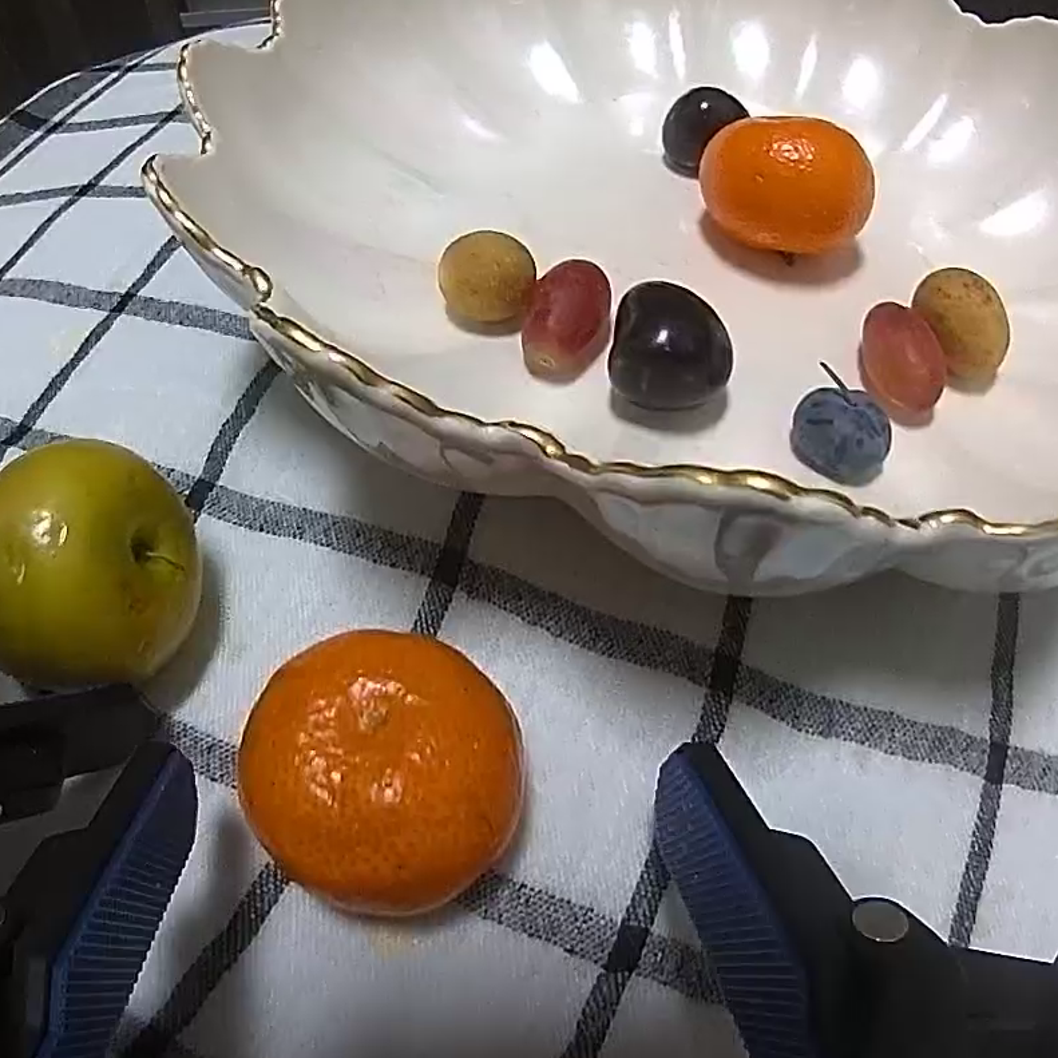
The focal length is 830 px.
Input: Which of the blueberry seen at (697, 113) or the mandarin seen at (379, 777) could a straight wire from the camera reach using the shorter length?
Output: The mandarin.
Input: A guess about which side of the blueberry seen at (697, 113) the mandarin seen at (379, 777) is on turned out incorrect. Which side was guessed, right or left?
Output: Right.
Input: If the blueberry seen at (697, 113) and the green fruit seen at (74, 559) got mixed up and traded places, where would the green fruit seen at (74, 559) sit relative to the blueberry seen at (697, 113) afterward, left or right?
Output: Right.
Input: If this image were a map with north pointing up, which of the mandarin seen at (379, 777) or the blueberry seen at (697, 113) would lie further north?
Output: The blueberry.
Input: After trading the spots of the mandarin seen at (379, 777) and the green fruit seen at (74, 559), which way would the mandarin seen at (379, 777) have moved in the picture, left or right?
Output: Left.
